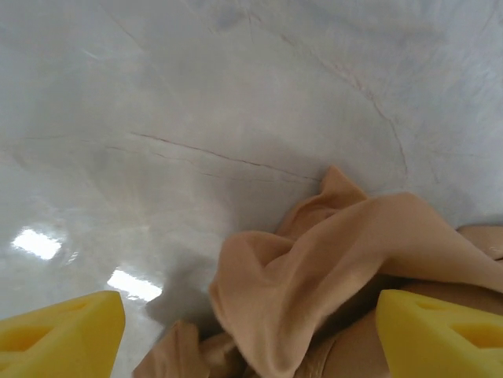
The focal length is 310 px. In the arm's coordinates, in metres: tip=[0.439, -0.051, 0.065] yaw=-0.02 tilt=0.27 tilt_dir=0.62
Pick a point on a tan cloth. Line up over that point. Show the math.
Tan cloth: pixel (343, 246)
Spot straight below the gripper: (244, 293)
Offset right in the image ≈ 0.034 m
Offset up in the image ≈ 0.013 m
Image right, in the arm's axes = (cos(yaw), sin(yaw)) = (cos(-0.02), sin(-0.02)) = (1.000, -0.020)
Image up, in the arm's axes = (-sin(yaw), cos(yaw)) = (0.020, 1.000)
Move = offset right * image right + offset up * image up = 0.034 * (1.000, -0.020) + 0.013 * (0.020, 1.000) = (0.034, 0.012) m
Target = tip + move = (0.439, -0.051) + (0.034, 0.012) = (0.473, -0.039) m
Distance to move = sqrt(0.034^2 + 0.012^2) = 0.036 m
Lined up already (within 0.02 m)? 0.036 >= 0.02, so no
